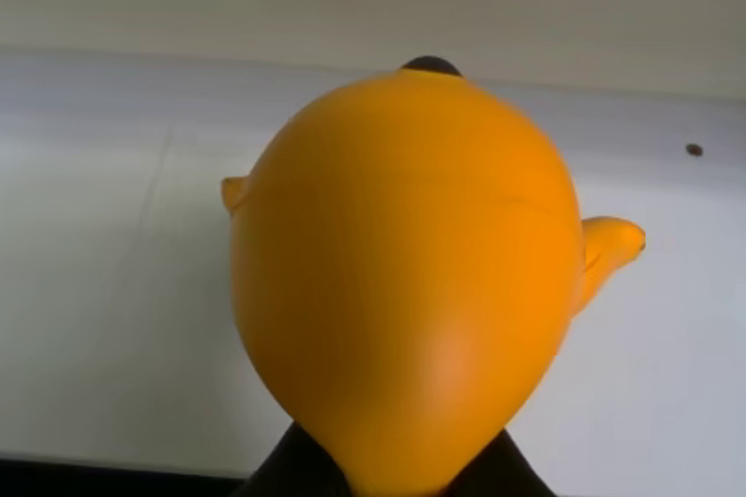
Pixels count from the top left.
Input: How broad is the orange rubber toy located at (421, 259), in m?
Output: 0.049 meters, roughly.
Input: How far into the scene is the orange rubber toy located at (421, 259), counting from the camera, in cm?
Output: It's roughly 6.8 centimeters from the lens.
